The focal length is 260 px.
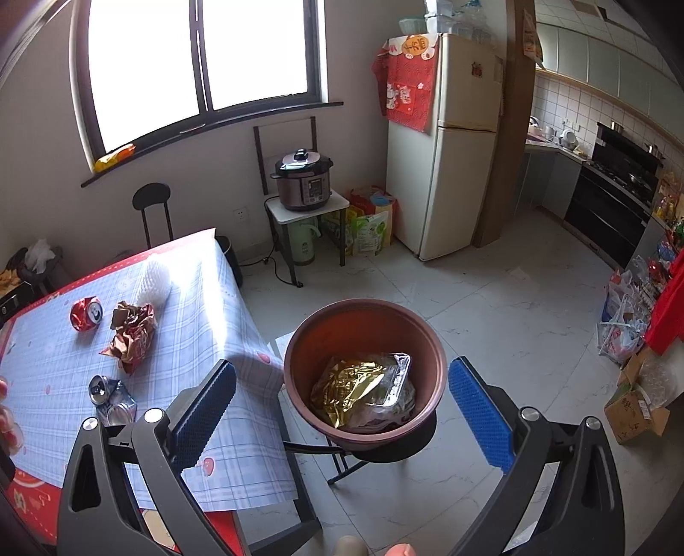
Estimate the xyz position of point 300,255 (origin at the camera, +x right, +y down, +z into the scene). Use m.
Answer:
(-0.244, -0.176, 1.582)

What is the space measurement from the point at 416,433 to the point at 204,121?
5.497ft

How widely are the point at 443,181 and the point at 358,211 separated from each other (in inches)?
21.85

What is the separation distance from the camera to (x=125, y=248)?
119.3cm

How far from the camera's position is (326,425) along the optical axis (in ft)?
1.058

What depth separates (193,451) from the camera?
6.7cm

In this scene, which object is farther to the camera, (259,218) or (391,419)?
(259,218)

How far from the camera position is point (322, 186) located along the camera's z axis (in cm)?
120.8

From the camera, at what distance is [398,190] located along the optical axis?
1.569m

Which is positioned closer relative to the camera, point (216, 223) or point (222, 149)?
point (222, 149)

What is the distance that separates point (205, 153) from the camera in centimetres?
115.2

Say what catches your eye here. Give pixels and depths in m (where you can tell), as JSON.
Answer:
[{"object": "gold foil bag", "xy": [351, 385], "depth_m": 0.445}, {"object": "black stool", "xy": [385, 449], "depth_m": 0.509}, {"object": "clear plastic tray", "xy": [398, 377]}, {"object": "fridge", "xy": [449, 141], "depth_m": 1.083}, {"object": "pressure cooker", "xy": [302, 180], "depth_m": 1.144}]

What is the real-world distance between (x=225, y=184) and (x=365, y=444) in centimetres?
146.1

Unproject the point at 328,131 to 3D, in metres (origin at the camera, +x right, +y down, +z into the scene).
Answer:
(-0.075, -0.926, 1.398)

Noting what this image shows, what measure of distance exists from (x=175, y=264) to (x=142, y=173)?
97.4 centimetres

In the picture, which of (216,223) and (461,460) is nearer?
(461,460)

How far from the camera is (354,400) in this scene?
1.353 ft

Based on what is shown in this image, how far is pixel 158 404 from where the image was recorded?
30.2cm
